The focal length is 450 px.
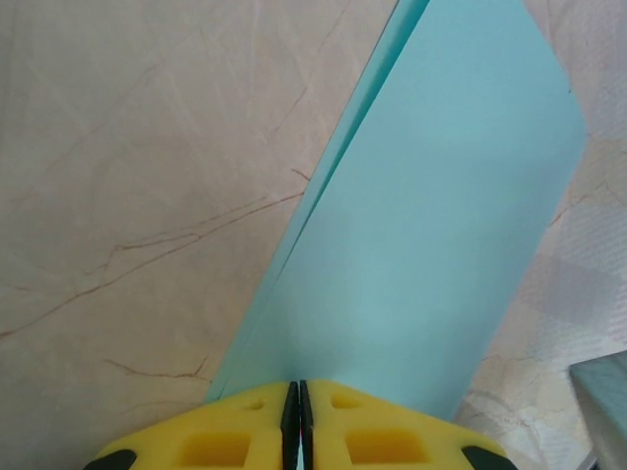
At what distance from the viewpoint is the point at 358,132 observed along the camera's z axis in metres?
0.085

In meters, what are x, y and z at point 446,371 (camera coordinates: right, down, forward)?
(0.042, 0.043, 0.142)

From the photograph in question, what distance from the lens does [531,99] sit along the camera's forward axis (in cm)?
12.9

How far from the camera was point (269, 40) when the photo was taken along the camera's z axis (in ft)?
0.219

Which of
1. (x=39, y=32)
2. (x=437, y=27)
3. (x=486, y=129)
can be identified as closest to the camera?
(x=39, y=32)

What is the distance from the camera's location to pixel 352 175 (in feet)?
0.287

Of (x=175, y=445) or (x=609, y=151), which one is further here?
(x=609, y=151)

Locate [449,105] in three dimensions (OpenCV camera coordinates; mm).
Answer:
(31, -30, 103)

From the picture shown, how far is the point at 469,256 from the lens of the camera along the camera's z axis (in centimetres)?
13.1

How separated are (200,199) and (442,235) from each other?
7.1cm

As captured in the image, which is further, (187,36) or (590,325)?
(590,325)

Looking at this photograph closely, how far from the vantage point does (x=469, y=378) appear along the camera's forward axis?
15.6cm

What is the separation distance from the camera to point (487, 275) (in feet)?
0.468

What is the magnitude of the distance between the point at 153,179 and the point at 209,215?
0.035 ft

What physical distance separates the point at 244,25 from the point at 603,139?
17.1cm

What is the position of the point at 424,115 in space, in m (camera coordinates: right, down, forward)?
(0.024, -0.026, 0.098)

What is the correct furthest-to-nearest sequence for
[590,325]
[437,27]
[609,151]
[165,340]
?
[590,325]
[609,151]
[437,27]
[165,340]

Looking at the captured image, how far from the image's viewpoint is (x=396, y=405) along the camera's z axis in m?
0.076

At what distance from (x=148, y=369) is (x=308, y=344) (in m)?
0.035

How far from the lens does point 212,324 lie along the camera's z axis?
0.074 m
